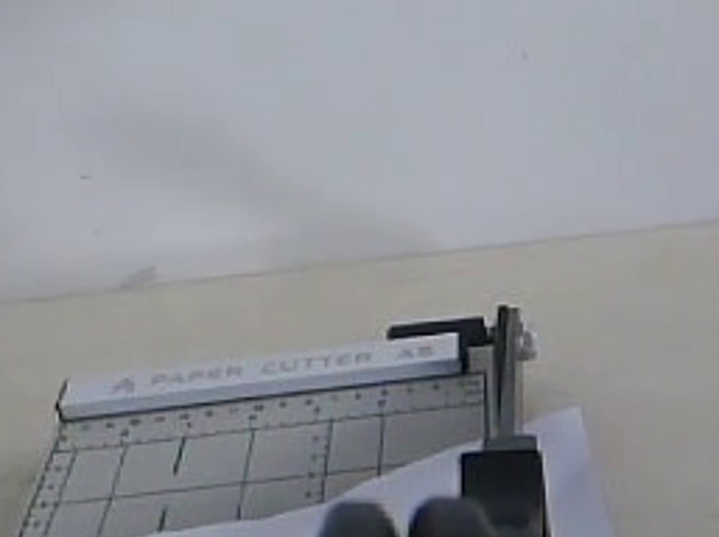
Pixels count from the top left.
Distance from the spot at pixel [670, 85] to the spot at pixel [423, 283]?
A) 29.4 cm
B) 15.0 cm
B)
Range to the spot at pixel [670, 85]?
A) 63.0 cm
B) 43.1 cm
A)
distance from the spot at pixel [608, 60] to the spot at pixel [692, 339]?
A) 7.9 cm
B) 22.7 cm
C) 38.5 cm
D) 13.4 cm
D)
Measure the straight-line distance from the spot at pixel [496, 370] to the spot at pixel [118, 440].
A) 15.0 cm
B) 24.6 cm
A)
